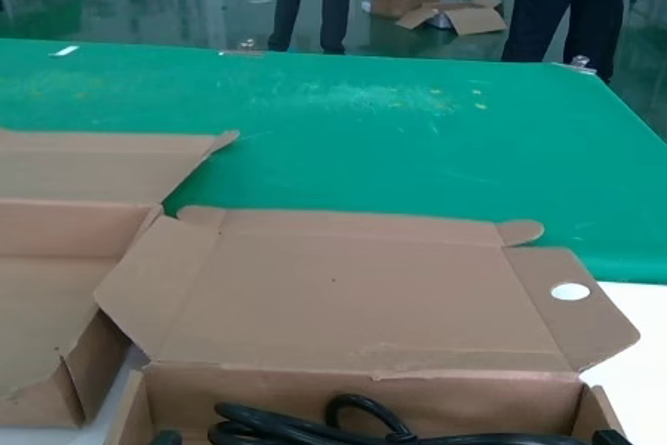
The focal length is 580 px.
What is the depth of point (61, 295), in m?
0.432
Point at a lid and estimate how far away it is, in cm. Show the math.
Location: (377, 295)
Opposite edges: (103, 283), (614, 305)
Size in pixels = √((614 - 103)² + (305 - 283)²) = 511 px
Actual size ≈ 31.8 cm
Distance = focal length · actual size / size in pixels = 580 · 31.8 / 511 = 36.1 cm
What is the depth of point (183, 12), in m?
4.219
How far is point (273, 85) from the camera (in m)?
0.827
